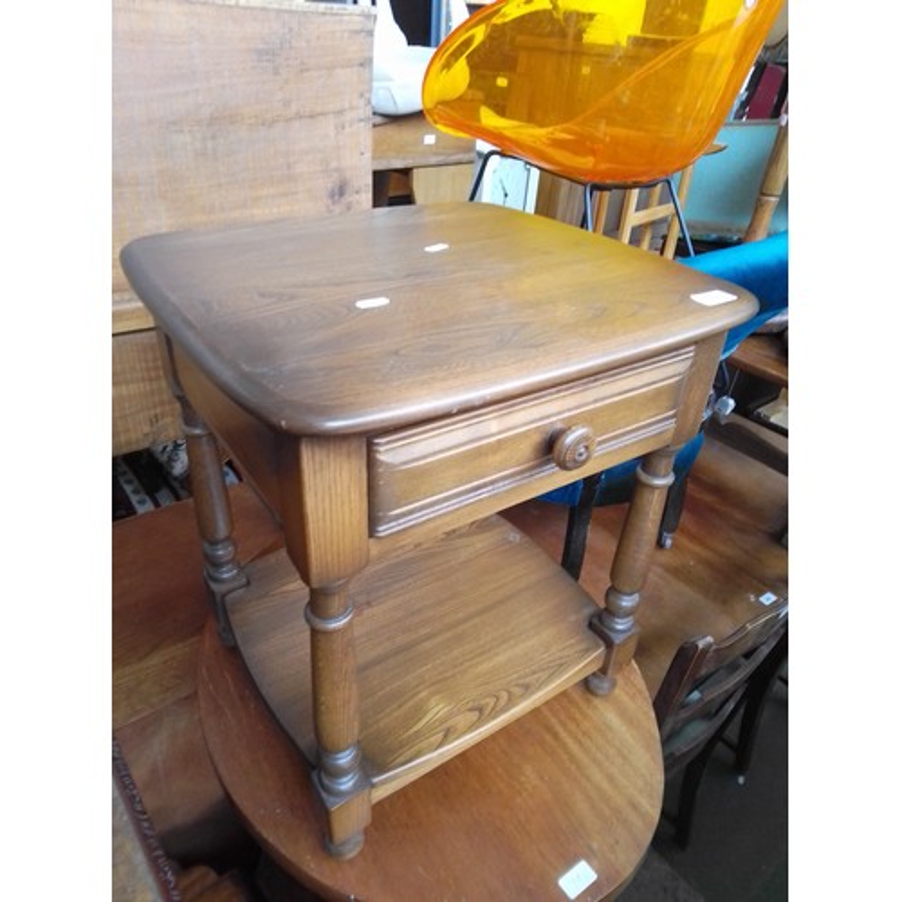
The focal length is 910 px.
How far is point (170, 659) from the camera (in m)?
1.243
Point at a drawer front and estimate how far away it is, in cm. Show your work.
Pixel: (522, 444)
Edge pixels: (370, 495), (684, 383)
Size in the image = √((684 − 370)² + (495 − 383)²) = 333 px
True size ≈ 28.5 cm
Distance = focal length × true size / size in the image = 910 × 28.5 / 333 = 77.9 cm
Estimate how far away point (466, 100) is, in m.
1.484
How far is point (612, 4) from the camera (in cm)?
129.4
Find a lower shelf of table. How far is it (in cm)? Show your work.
Pixel: (428, 646)
Edge pixels: (251, 671), (587, 625)
Size in the image = √((587 − 251)² + (671 − 625)²) = 339 px
True size ≈ 38.9 cm
Distance = focal length × true size / size in the image = 910 × 38.9 / 339 = 104.4 cm
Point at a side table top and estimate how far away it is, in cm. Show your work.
Pixel: (414, 311)
Edge pixels: (154, 316), (754, 305)
Size in the image = √((754 − 154)² + (316 − 305)²) = 600 px
True size ≈ 51.6 cm
Distance = focal length × true size / size in the image = 910 × 51.6 / 600 = 78.3 cm
